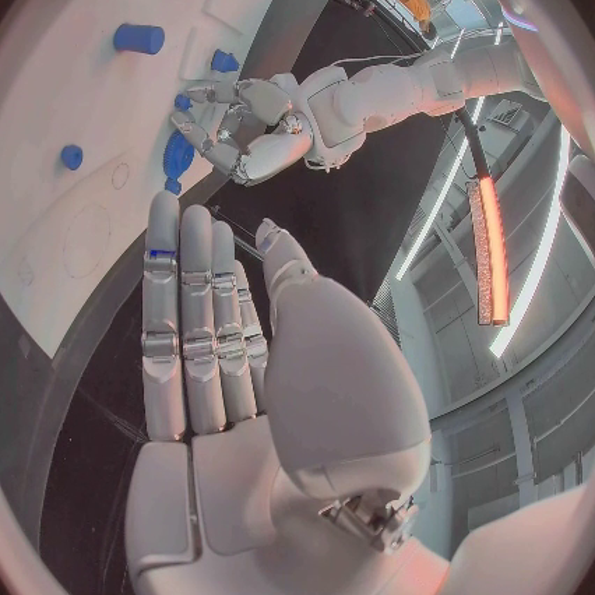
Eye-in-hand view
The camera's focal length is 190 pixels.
lens-to-point at (x=154, y=134) distance ... 5.7 inches
Euclidean distance the point at (x=437, y=250) to the point at (x=172, y=159) ... 155.3 inches
nearest pick (the point at (x=264, y=200), the point at (x=437, y=250)) ... The point at (x=264, y=200)
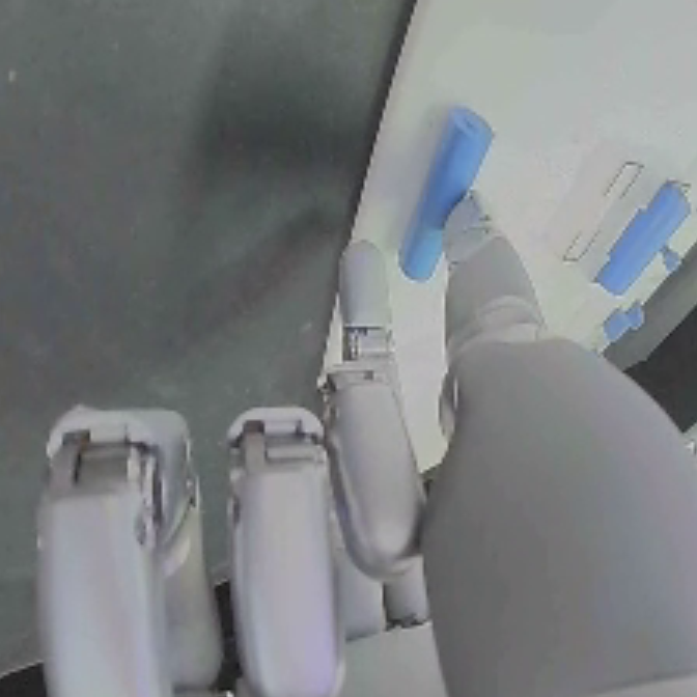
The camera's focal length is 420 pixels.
lens-to-point at (x=147, y=250) distance ... 4.6 inches
Euclidean distance the point at (x=567, y=290) to the point at (x=259, y=396) ... 7.6 inches
nearest pick (the point at (x=281, y=57), the point at (x=608, y=141)) ... The point at (x=281, y=57)
